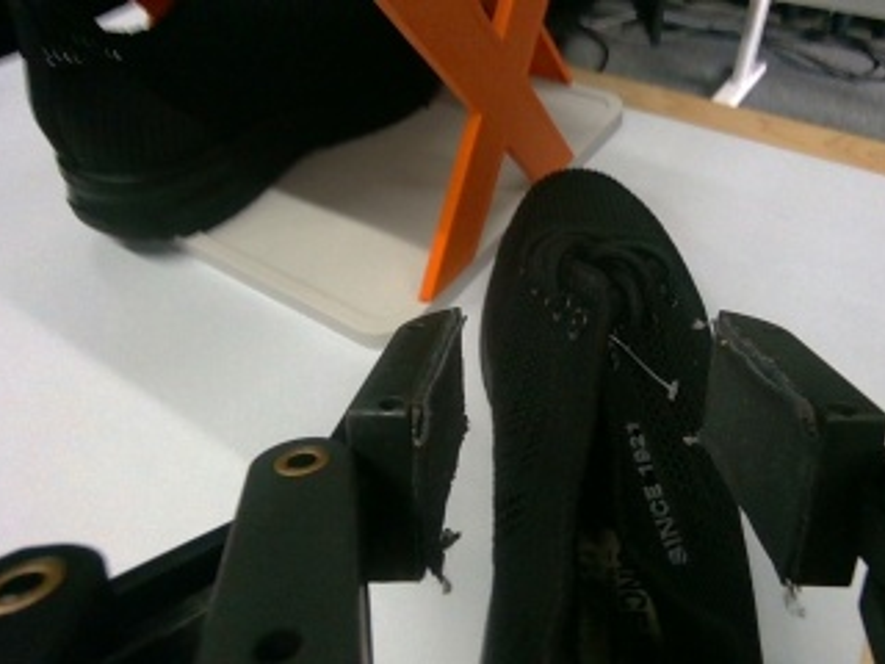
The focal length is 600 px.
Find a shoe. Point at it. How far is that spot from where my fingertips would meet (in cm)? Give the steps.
Where the fingertips would meet: at (574, 366), depth ~ 11.2 cm
Shoe: at (183, 106), depth ~ 31.5 cm
Forward = object depth - fingertip depth = 31.5 - 11.2 = 20.3 cm
Right of the fingertips ~ -19.0 cm
Down from the fingertips ~ -12.5 cm
Straight-line distance = sqrt(forward**2 + right**2 + down**2) = sqrt(20.3**2 + (-19.0)**2 + (-12.5)**2) = 30.5 cm
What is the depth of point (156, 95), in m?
0.31
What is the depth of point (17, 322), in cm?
31.0
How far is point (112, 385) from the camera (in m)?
0.28
